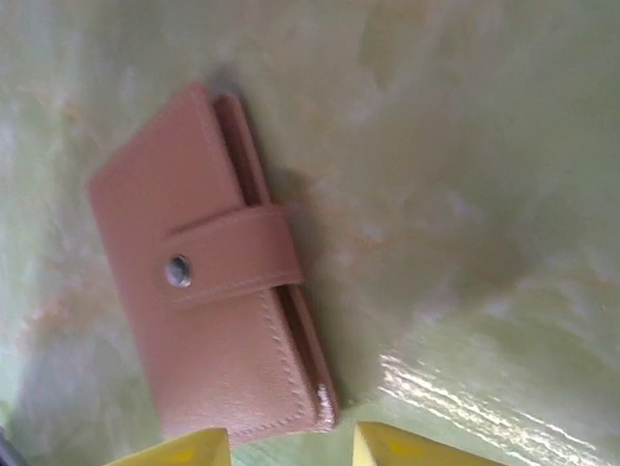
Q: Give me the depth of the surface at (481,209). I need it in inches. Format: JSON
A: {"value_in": 4.5}
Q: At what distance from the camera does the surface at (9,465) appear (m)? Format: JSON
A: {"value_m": 0.299}
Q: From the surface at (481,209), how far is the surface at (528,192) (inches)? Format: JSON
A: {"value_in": 0.4}
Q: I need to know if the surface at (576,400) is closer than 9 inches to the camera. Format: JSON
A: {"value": true}
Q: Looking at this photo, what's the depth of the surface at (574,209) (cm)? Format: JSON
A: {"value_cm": 10.4}
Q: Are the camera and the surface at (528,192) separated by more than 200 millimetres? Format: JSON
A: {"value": false}
